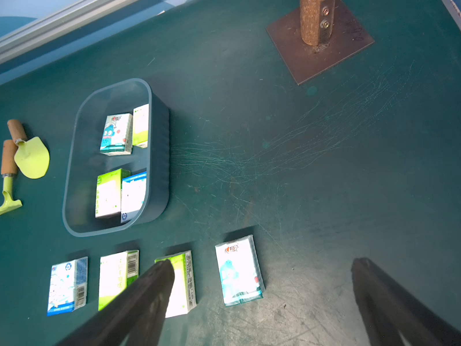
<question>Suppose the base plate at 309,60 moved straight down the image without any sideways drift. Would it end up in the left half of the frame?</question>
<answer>no</answer>
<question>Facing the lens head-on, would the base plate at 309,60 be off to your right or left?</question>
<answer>left</answer>
